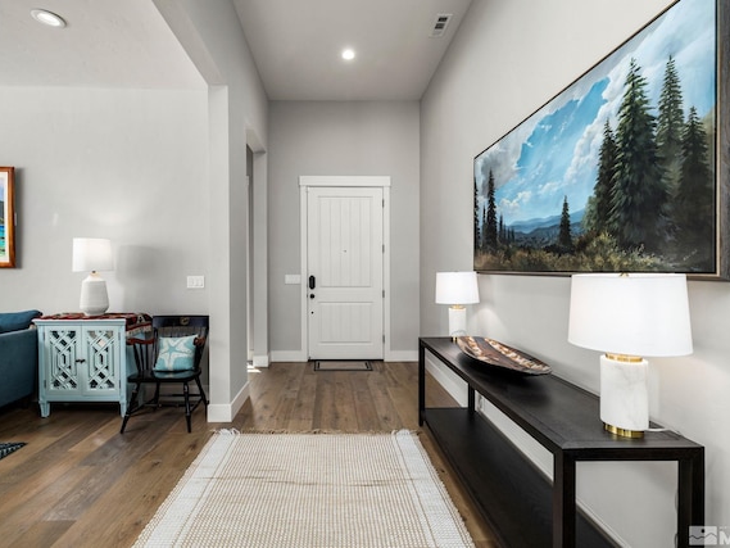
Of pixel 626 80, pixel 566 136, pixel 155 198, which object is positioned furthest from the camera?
pixel 155 198

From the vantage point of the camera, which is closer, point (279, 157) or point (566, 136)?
point (566, 136)

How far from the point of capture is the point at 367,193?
472 cm

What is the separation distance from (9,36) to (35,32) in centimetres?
22

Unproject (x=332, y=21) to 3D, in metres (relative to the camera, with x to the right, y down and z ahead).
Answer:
(-0.26, -2.05, 3.17)

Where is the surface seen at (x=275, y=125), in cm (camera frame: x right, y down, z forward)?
(-107, -177, 462)

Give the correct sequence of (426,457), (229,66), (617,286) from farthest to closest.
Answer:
(229,66), (426,457), (617,286)

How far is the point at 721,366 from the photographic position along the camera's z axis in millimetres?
1118

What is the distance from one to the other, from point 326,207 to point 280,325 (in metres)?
1.52

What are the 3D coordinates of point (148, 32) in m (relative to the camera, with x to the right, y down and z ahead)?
(-1.53, -1.70, 2.73)

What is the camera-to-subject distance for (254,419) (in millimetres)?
2964

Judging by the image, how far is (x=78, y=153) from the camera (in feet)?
11.3

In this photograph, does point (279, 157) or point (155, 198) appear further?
point (279, 157)

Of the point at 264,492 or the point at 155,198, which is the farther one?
the point at 155,198

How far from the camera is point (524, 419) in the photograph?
1.35m

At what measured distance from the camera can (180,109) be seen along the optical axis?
3486 mm

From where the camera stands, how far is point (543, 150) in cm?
197

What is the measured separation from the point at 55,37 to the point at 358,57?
7.84ft

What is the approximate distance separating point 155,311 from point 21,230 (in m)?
1.40

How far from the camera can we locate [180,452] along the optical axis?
7.96ft

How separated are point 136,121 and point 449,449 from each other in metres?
3.68

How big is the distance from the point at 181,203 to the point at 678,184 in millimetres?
3497

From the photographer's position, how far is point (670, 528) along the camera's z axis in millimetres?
1275
